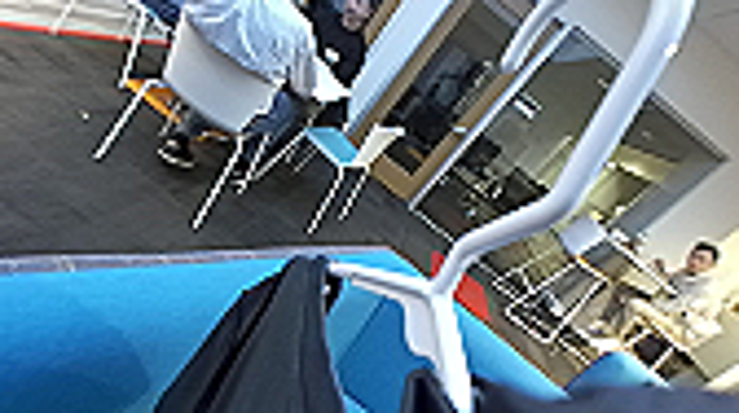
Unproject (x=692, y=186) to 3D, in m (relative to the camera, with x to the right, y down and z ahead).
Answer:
(2.680, -0.252, 3.194)

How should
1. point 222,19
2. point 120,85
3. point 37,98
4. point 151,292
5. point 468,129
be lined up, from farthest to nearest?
point 468,129
point 120,85
point 37,98
point 222,19
point 151,292

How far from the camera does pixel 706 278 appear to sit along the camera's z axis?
2775 millimetres

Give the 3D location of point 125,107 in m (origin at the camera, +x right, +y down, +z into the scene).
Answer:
(-1.308, -0.603, 2.148)

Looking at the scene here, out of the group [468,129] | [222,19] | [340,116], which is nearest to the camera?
[222,19]

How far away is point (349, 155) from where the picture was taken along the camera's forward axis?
2.395m

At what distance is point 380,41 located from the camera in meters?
3.493

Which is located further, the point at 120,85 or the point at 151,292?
the point at 120,85

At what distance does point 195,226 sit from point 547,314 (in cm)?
301.0

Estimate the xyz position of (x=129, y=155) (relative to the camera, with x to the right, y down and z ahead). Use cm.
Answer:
(-111.5, -29.4, 186.8)

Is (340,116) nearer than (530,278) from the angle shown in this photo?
Yes

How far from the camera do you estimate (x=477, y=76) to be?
358.0cm

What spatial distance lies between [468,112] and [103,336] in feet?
11.818

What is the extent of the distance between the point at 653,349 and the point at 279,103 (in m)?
3.326

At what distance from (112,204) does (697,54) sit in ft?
13.379

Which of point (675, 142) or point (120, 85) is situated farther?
point (675, 142)

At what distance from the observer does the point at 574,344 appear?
331.8 centimetres

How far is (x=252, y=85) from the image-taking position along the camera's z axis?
1554 mm

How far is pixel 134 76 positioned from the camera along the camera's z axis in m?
2.439

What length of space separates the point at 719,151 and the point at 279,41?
356.1cm

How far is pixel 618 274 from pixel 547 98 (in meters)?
1.624

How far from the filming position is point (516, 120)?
11.909ft

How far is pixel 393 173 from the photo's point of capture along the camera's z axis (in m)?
3.900
